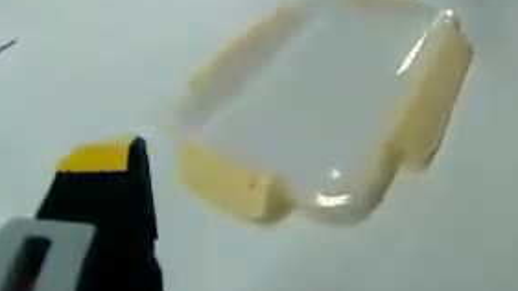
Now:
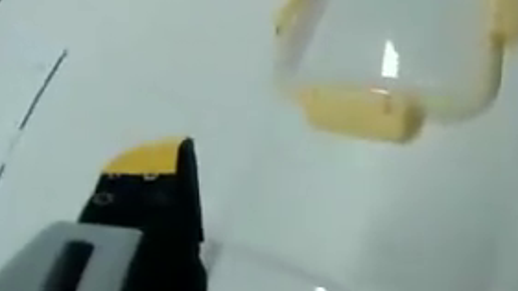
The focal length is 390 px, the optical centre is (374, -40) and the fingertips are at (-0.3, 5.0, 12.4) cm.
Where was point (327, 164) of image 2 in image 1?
[178, 221]
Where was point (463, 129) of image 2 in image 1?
[330, 230]
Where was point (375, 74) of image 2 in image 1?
[263, 152]
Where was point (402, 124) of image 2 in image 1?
[265, 204]
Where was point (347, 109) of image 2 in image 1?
[217, 173]
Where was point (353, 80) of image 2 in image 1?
[239, 151]
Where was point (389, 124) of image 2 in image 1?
[253, 200]
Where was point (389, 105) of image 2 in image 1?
[255, 181]
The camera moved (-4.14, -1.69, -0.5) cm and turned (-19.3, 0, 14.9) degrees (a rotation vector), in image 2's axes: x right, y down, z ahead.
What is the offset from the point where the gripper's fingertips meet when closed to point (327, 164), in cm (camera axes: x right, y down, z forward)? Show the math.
Match in image 1: (178, 221)
Lens distortion: too large to triangulate
Depth ≈ 18.5 cm
Right of the camera ≈ -2.5 cm
Down from the camera ≈ 10.8 cm
From the fingertips = (right, down, depth) − fingertips = (-2.5, 10.8, 18.5) − (-0.3, 5.0, 12.4) = (-2.2, 5.8, 6.1) cm
Would closing now pinch that exact spot? no
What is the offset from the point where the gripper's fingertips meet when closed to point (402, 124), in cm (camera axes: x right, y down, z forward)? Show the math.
Match in image 1: (265, 204)
Lens distortion: too large to triangulate
Depth ≈ 18.3 cm
Right of the camera ≈ 1.4 cm
Down from the camera ≈ 8.2 cm
From the fingertips = (right, down, depth) − fingertips = (1.4, 8.2, 18.3) − (-0.3, 5.0, 12.4) = (1.7, 3.2, 5.9) cm
Would closing now pinch that exact spot? no
